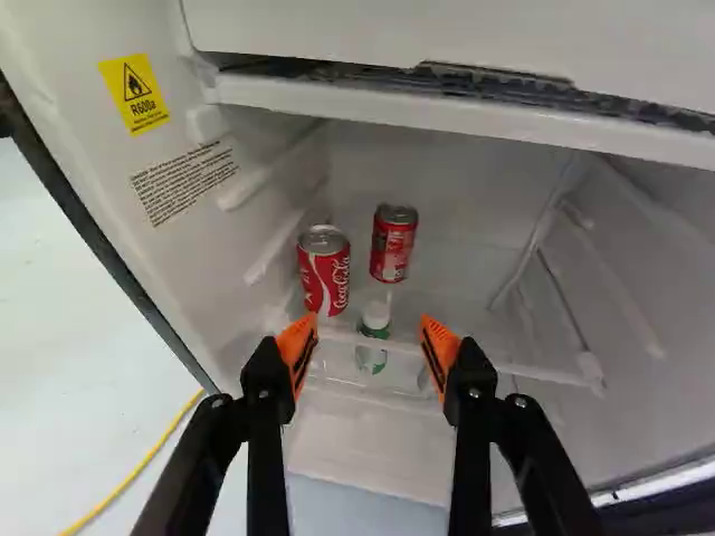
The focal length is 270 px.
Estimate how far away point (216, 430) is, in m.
0.108
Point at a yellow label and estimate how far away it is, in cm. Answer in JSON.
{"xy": [127, 75], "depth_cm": 12.8}
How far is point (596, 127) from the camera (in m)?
0.149
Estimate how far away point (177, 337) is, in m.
0.214
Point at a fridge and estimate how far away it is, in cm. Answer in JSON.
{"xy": [194, 131], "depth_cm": 17.3}
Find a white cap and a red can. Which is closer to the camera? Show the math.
White cap: pixel (375, 313), depth ≈ 38.8 cm
Red can: pixel (324, 246), depth ≈ 28.6 cm
Comparison: 28.6 < 38.8
Closer: red can
